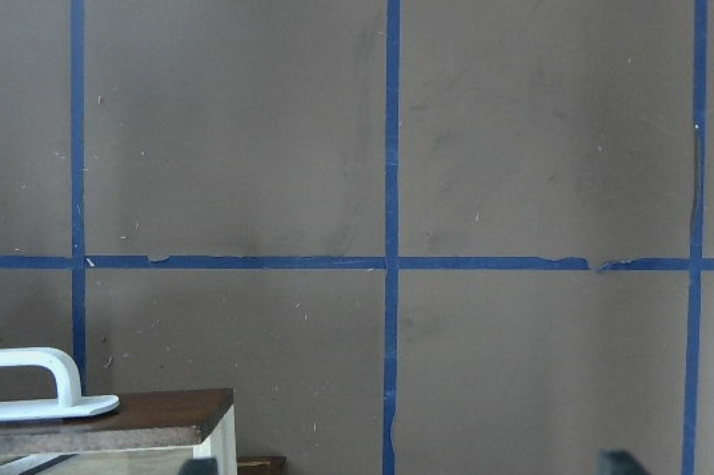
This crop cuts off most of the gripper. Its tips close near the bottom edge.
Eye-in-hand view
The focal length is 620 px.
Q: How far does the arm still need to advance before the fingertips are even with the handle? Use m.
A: 0.199
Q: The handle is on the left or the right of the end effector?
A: left
